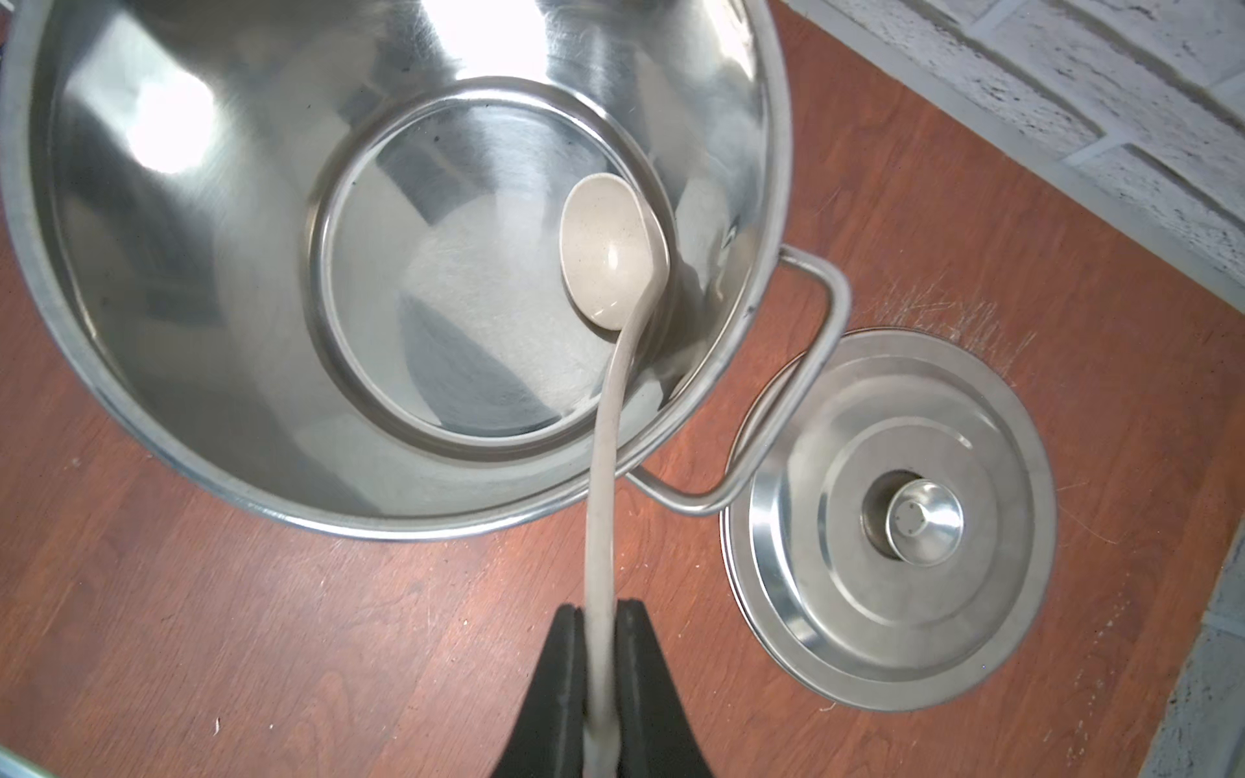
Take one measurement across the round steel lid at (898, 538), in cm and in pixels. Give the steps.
Physical size ~ 26.4 cm
Opposite edges: (800, 680), (1005, 384)
Size in pixels = sqrt((1005 - 800)**2 + (680 - 384)**2) = 360 px
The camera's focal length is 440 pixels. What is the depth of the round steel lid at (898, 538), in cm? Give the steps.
Distance from the camera = focal length * physical size / size in pixels = 440 * 26.4 / 360 = 32.3 cm
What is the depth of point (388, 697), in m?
0.299
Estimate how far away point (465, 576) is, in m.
0.305
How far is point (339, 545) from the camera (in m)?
0.299
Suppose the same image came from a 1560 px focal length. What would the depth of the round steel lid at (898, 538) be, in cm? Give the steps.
Distance from the camera = focal length * physical size / size in pixels = 1560 * 26.4 / 360 = 114.4 cm
